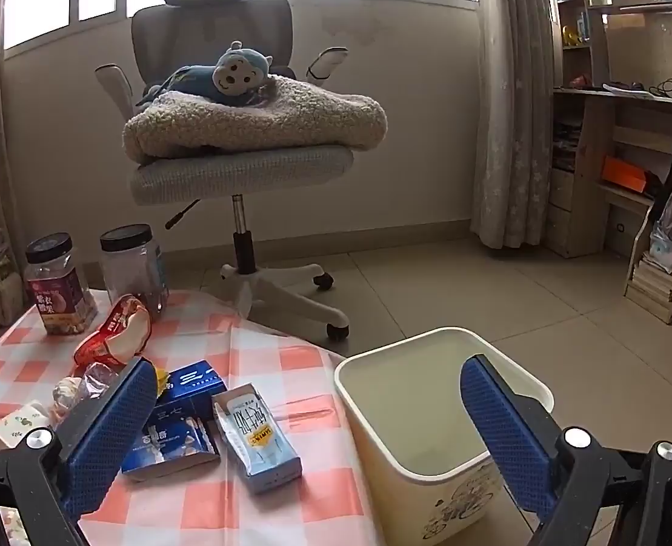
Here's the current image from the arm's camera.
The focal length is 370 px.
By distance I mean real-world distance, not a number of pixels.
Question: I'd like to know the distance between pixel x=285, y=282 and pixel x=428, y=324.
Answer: distance from pixel x=285, y=282 to pixel x=428, y=324 is roughly 44 centimeters

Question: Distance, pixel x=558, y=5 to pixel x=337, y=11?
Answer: Measured point to point, pixel x=558, y=5 and pixel x=337, y=11 are 120 centimeters apart.

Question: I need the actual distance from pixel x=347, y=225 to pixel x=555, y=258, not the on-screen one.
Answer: A straight line from pixel x=347, y=225 to pixel x=555, y=258 would be 92 centimeters long.

